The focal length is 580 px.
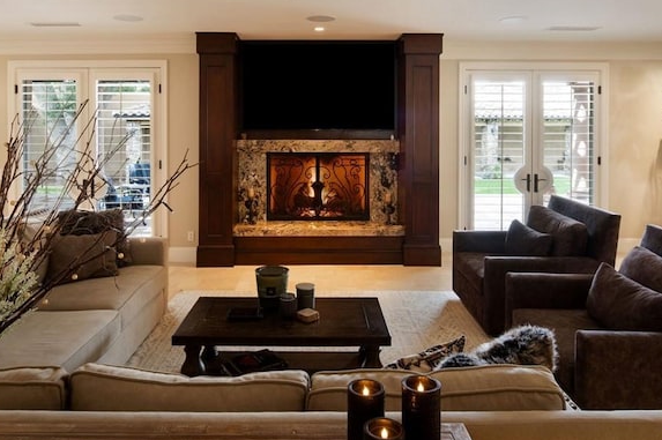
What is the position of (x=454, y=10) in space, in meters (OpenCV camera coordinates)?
(1.19, -2.02, 5.59)

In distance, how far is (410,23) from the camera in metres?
6.13

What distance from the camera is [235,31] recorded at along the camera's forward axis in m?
6.46

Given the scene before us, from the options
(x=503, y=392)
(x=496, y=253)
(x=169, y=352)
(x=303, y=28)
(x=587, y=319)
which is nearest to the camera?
(x=503, y=392)

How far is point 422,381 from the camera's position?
1192mm

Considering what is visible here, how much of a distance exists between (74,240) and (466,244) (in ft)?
10.5

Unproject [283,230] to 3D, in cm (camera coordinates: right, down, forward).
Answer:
(-56, 12, 680)

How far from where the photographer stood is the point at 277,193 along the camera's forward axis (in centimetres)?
721

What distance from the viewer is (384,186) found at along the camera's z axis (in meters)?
7.16

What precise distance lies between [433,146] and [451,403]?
5635 mm

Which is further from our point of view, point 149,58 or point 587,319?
point 149,58

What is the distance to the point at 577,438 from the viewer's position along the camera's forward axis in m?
1.25

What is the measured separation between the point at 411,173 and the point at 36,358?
493cm

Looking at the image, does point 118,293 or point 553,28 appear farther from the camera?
point 553,28

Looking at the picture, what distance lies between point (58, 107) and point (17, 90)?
0.54 metres

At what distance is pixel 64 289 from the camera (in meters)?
3.55

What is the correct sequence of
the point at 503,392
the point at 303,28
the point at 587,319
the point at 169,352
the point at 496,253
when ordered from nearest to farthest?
the point at 503,392 → the point at 587,319 → the point at 169,352 → the point at 496,253 → the point at 303,28

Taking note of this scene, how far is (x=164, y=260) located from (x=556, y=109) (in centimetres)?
524

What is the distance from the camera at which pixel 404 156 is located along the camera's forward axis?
681cm

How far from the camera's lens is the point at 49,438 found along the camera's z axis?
46.0 inches

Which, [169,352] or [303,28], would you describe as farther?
[303,28]

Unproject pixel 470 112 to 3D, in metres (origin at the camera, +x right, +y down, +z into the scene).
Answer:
(1.74, -1.34, 7.21)

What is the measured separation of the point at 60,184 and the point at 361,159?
3832mm
